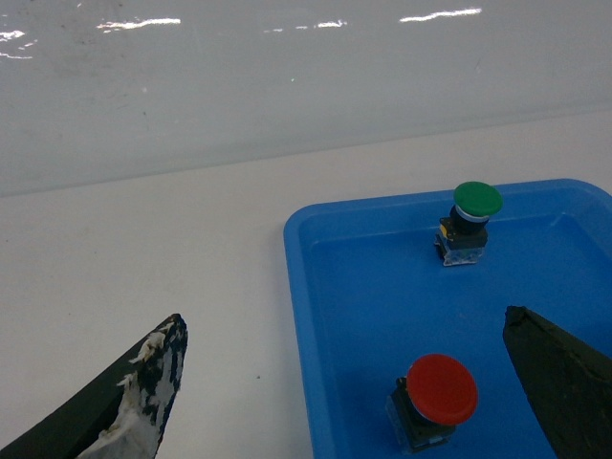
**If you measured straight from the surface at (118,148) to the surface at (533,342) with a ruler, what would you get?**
48.0 centimetres.

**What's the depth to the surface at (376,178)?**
45.0 centimetres.

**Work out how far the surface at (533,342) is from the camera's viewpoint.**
9.1 centimetres.

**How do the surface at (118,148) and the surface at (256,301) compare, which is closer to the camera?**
The surface at (256,301).

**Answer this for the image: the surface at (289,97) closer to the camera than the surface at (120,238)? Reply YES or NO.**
NO.

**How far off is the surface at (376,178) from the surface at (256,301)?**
21.0 centimetres.

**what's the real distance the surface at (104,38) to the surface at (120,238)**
20.7 centimetres.

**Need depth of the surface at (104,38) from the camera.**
39.3 centimetres.

